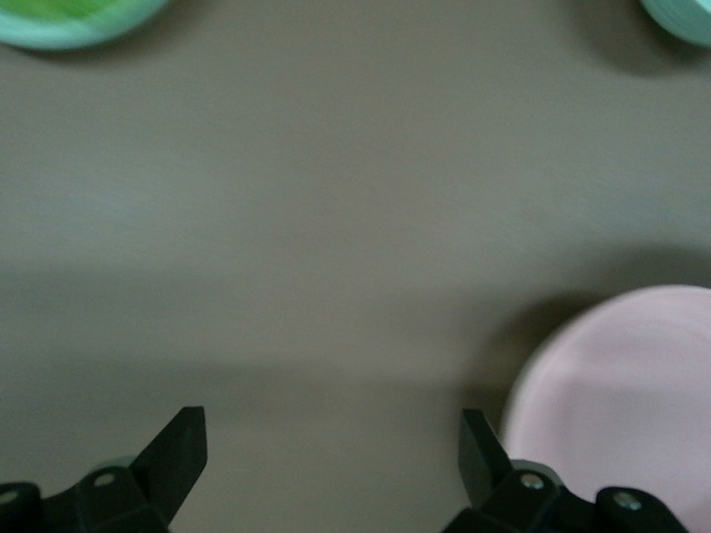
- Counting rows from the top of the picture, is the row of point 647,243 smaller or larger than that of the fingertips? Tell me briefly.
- The row number is smaller for point 647,243.
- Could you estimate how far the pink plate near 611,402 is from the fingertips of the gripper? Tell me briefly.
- Distance is 0.213 metres.
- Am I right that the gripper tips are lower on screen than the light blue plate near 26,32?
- Yes.
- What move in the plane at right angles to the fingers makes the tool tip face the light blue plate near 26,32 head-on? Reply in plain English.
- 0.190 metres to the left and 0.197 metres up, then it's aligned.
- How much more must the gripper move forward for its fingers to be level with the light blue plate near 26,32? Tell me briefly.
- Roughly 0.111 metres ahead of the tips.
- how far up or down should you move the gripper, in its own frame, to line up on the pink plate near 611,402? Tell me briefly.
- The gripper should go 0.034 metres down.
